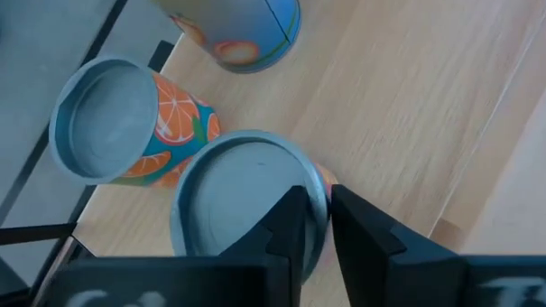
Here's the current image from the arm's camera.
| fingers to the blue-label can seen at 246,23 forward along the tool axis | 0.049 metres. |
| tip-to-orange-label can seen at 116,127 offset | 0.086 metres left, 0.020 metres up and 0.026 metres forward. |
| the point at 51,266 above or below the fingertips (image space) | Below. |
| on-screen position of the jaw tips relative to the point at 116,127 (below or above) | Below. |
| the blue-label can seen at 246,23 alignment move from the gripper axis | 0.030 metres left and 0.063 metres up. |
